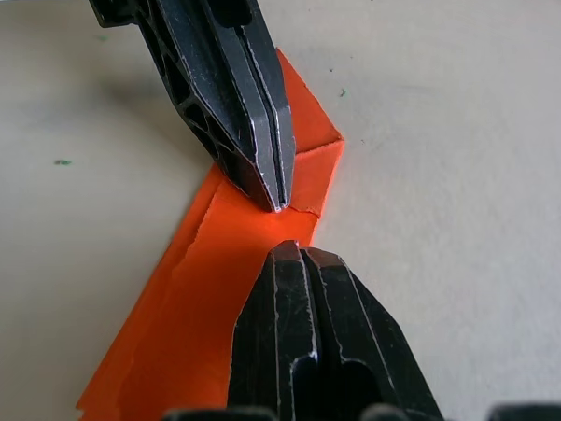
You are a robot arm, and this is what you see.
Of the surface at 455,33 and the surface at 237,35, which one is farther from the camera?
the surface at 455,33

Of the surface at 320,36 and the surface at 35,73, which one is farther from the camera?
the surface at 320,36

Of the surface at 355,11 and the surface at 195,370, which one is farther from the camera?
the surface at 355,11

